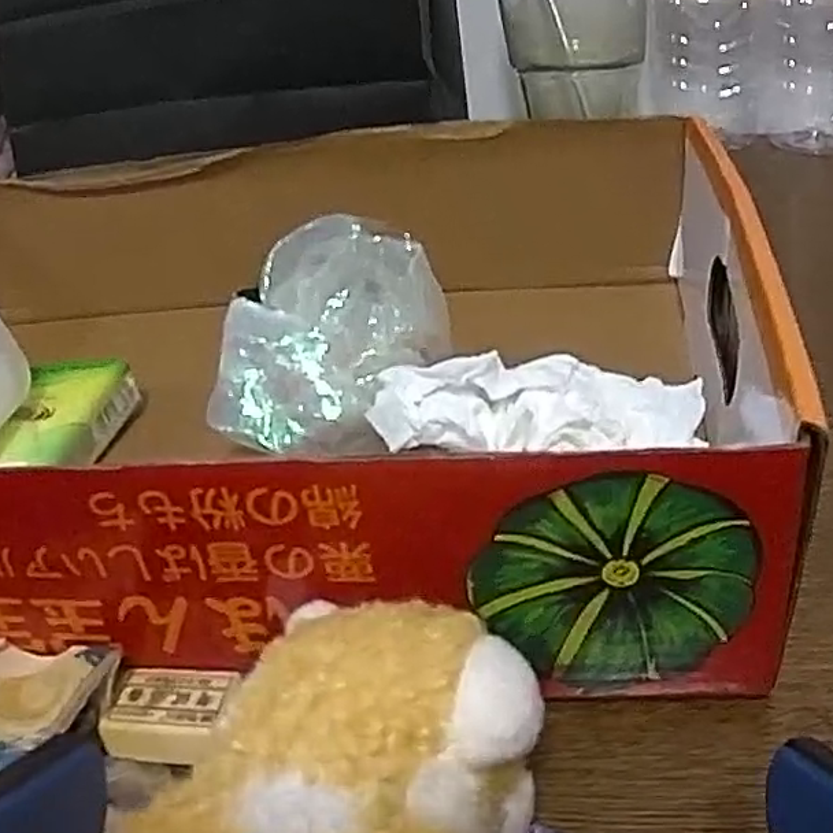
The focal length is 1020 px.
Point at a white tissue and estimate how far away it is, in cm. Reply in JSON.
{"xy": [463, 403], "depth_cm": 27.5}
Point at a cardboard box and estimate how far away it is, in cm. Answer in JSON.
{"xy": [608, 243], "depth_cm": 39.4}
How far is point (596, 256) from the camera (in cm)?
39.9
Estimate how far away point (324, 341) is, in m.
0.288
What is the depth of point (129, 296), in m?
0.432
